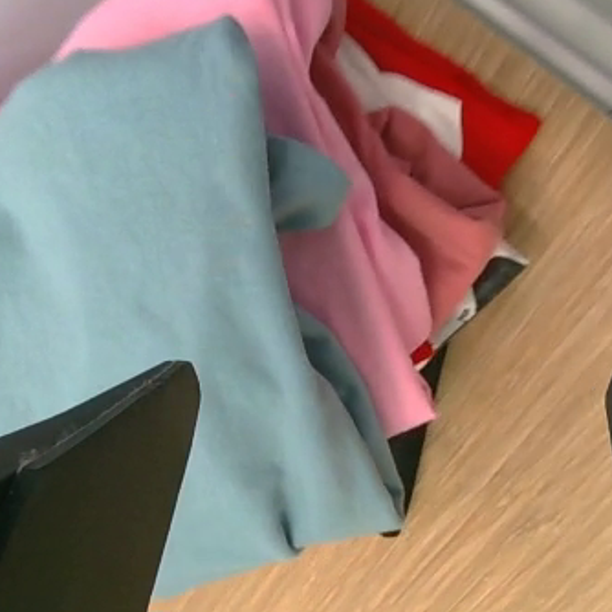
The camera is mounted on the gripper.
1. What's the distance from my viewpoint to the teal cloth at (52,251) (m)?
Approximately 0.261m.
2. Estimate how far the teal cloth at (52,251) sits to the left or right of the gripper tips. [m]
Left 0.128m.
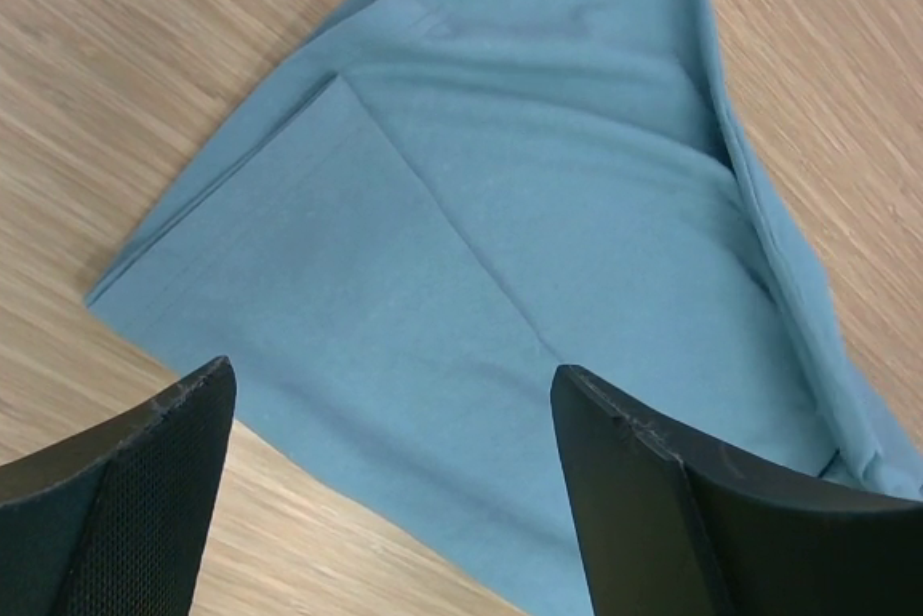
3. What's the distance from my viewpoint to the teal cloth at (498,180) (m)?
Approximately 0.326m.
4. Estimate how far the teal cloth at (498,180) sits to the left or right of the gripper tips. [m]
Right 0.049m.
